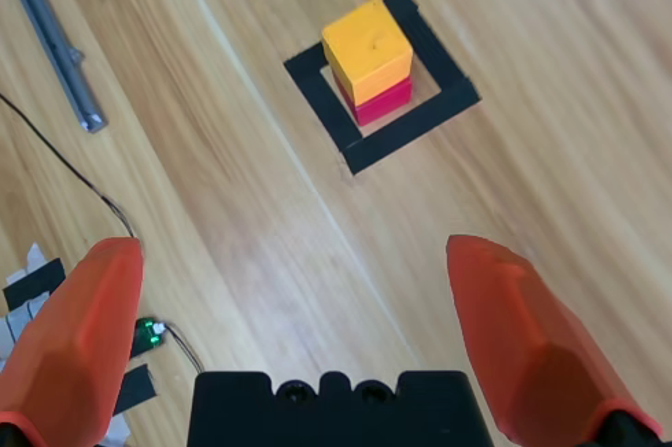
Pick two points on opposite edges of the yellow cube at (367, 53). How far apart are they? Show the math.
Real size ≈ 5.0 cm
Edges: (345, 15), (388, 87)
Size in the image = √((388 - 345)² + (87 - 15)²) = 84 px
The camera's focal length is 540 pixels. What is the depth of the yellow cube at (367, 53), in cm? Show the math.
Distance = focal length × real size / size in the image = 540 × 5.0 / 84 = 32.1 cm
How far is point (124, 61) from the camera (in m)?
0.432
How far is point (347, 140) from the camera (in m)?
0.386
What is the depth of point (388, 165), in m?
0.378
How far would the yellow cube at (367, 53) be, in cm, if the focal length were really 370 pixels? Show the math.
Distance = focal length × real size / size in the image = 370 × 5.0 / 84 = 22.0 cm
